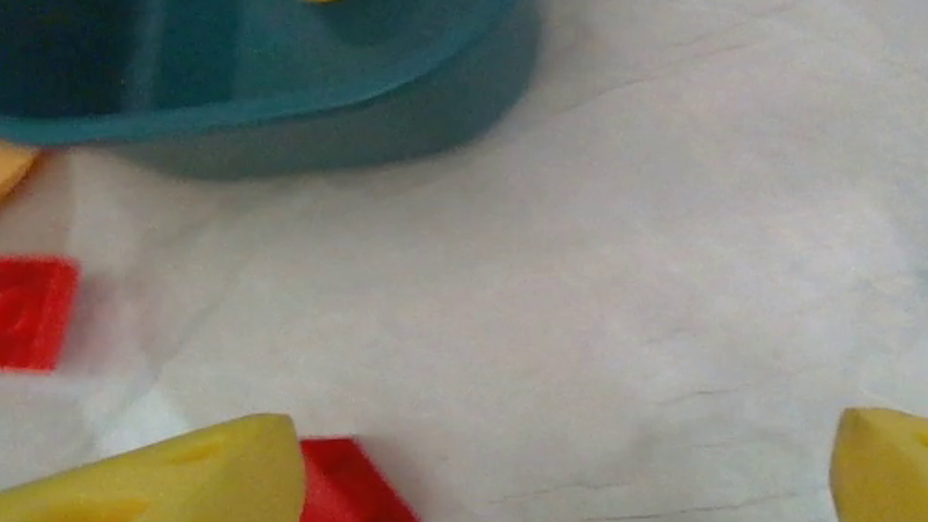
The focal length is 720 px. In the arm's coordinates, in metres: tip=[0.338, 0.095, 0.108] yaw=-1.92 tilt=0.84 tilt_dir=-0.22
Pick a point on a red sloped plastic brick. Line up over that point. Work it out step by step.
Red sloped plastic brick: at (24, 295)
Spot straight below the gripper: (621, 452)
Gap right in the picture ≈ -0.163 m
Gap up in the picture ≈ 0.042 m
Picture right, in the arm's axes = (cos(yaw), sin(yaw)) = (cos(-1.92), sin(-1.92)) = (-0.342, -0.940)
Picture up, in the arm's axes = (-sin(yaw), cos(yaw)) = (0.940, -0.342)
Move = gap right · picture right + gap up · picture up = -0.163 · (-0.342, -0.940) + 0.042 · (0.940, -0.342) = (0.095, 0.139) m
Goal = tip + move = (0.338, 0.095) + (0.095, 0.139) = (0.433, 0.234) m
Distance to move = √(0.095² + 0.139²) = 0.168 m
Lined up before the move (within 0.02 m)? 0.168 ≥ 0.02, so no
